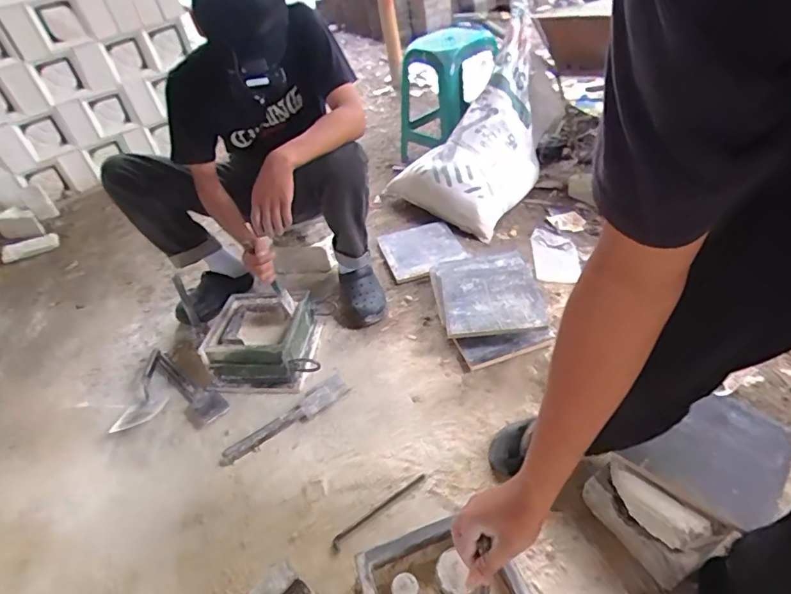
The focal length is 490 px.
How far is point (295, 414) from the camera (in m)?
1.147
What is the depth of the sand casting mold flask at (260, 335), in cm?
128.8
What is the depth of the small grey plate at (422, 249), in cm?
164.8
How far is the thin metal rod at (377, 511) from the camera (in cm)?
100.3
